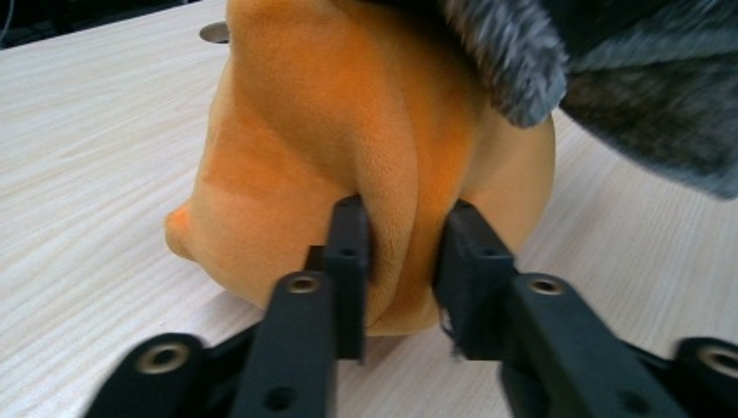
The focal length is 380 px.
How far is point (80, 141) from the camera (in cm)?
23.1
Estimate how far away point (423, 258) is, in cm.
9.9
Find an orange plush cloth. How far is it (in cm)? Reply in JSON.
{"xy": [352, 114], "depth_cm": 10.3}
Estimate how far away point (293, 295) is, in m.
0.070
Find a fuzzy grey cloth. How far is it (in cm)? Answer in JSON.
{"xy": [651, 89], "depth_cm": 10.8}
